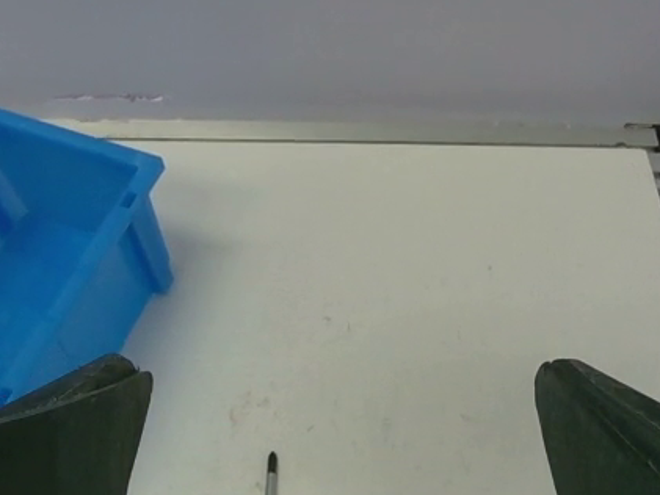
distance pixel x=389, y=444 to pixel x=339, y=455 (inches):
1.4
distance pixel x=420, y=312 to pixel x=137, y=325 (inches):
8.2
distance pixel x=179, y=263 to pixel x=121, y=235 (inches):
4.4
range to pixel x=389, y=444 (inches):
17.6
